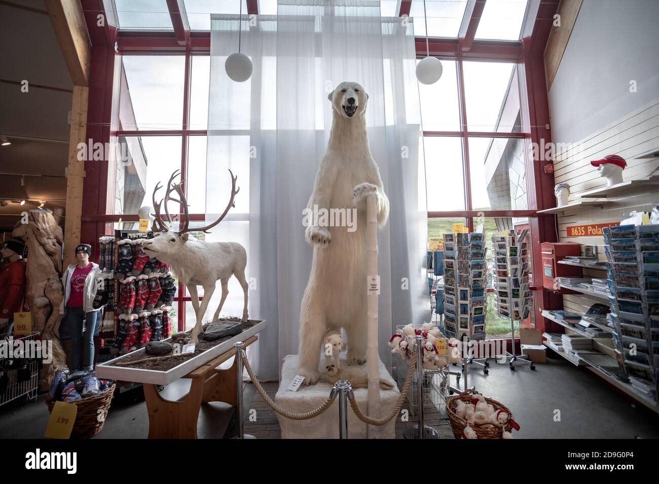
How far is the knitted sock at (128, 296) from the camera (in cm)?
270.7
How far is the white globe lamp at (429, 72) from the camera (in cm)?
284.6
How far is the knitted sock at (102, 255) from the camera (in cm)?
286.1
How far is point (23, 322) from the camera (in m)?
2.695
